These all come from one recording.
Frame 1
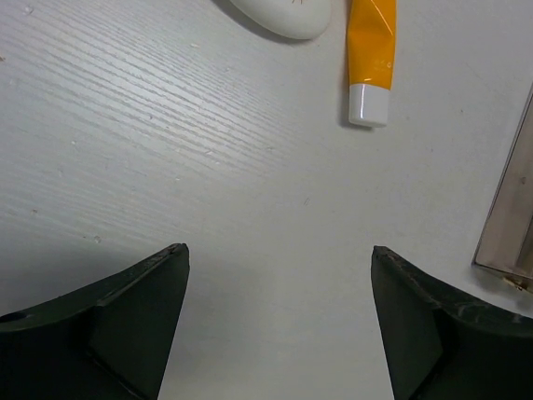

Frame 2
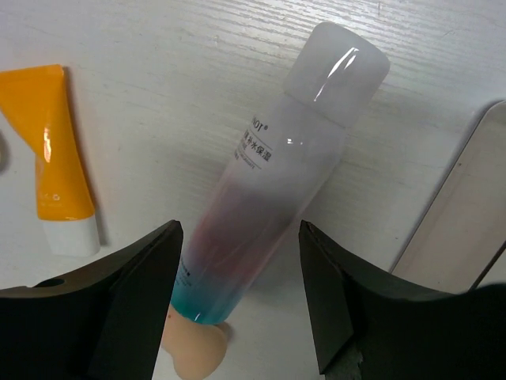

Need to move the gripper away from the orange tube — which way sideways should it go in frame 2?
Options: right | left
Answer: right
